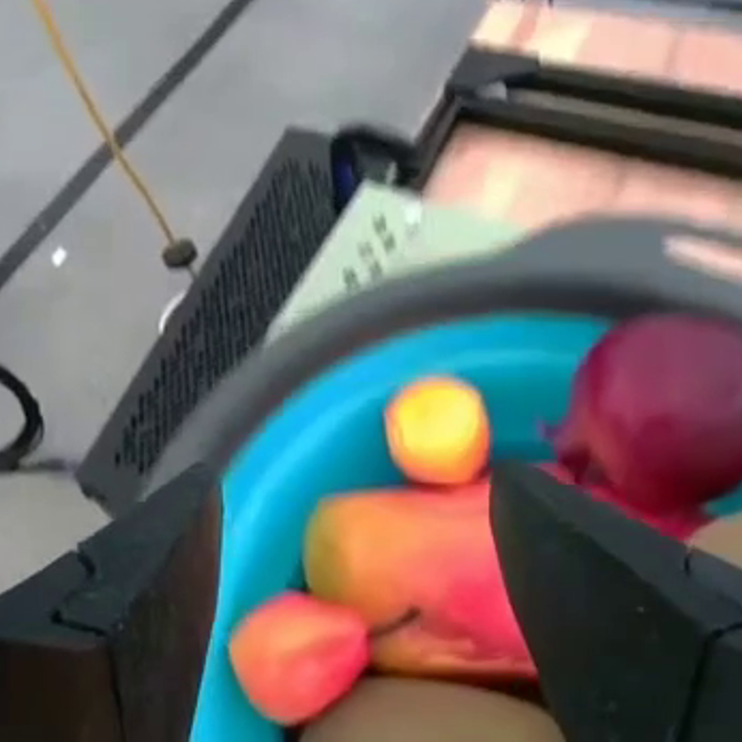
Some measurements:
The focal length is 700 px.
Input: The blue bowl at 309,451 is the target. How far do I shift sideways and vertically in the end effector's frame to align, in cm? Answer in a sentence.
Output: The sideways and vertical offset from the gripper's axis to the blue bowl at 309,451 is 0.4 cm left and 3.7 cm down.
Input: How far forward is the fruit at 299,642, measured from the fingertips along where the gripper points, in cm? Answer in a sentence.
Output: The forward offset of the fruit at 299,642 from the gripper's fingertips along the gripper's pointing direction is 3.9 cm.
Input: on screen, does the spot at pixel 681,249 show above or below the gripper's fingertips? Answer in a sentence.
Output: The spot at pixel 681,249 appears above the gripper's fingertips in the picture.
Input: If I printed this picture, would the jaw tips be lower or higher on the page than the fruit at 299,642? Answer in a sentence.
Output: The jaw tips are higher in the picture.
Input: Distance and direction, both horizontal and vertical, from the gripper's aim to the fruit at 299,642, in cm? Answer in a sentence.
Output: Depth aside, aligning with the fruit at 299,642 needs a move of 0.8 cm left and 6.6 cm down.
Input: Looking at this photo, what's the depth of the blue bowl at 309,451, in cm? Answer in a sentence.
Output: Seen from the camera, the blue bowl lies at a depth of 20.0 cm.
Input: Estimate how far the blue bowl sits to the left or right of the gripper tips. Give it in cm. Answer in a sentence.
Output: The arm's lateral step to align the jaws with the blue bowl is 0.4 cm left.
